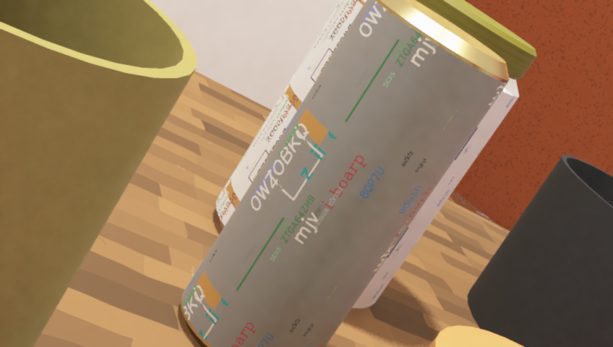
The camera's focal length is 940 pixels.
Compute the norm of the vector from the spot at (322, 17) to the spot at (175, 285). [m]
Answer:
1.55 metres
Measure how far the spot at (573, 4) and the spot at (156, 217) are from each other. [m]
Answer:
3.55 metres
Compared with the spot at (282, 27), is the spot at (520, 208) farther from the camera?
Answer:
yes
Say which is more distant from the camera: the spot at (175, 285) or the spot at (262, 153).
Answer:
the spot at (262, 153)
